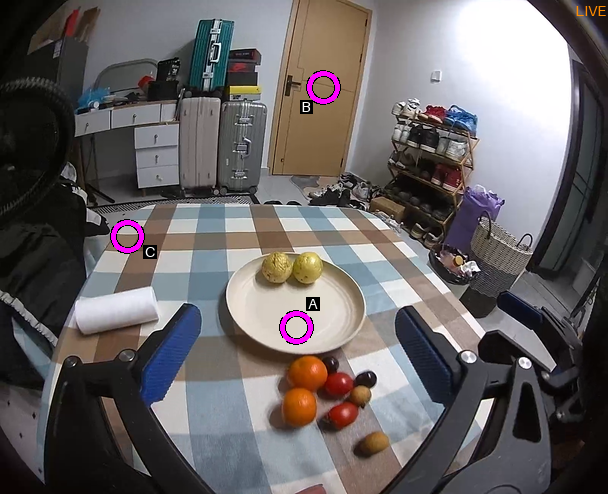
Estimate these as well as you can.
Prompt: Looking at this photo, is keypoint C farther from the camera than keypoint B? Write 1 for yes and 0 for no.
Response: 0

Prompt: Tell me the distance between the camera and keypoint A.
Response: 11.8 in.

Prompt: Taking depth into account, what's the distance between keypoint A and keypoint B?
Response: 97.7 in.

